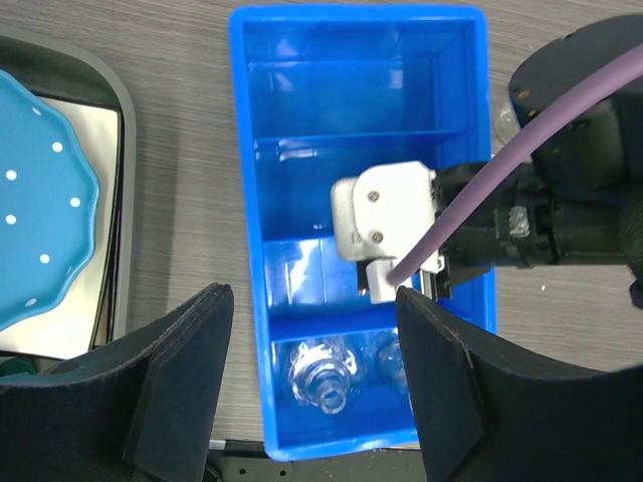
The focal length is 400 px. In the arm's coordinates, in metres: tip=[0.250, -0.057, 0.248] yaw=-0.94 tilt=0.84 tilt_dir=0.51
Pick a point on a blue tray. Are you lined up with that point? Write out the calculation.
Blue tray: pixel (347, 89)
Where the gripper would land if lowered straight down: (281, 250)
Offset right in the picture ~ 0.062 m
Offset up in the picture ~ 0.153 m
Picture right, in the arm's axes = (cos(yaw), sin(yaw)) = (cos(-0.94), sin(-0.94)) = (0.590, -0.808)
Picture up, in the arm's axes = (-sin(yaw), cos(yaw)) = (0.808, 0.590)
Move = offset right * picture right + offset up * picture up = 0.062 * (0.590, -0.808) + 0.153 * (0.808, 0.590) = (0.160, 0.040) m
Target = tip + move = (0.250, -0.057) + (0.160, 0.040) = (0.410, -0.017) m
Length of the move = sqrt(0.160**2 + 0.040**2) = 0.165 m
Lined up (within 0.02 m)? 0.165 >= 0.02, so no
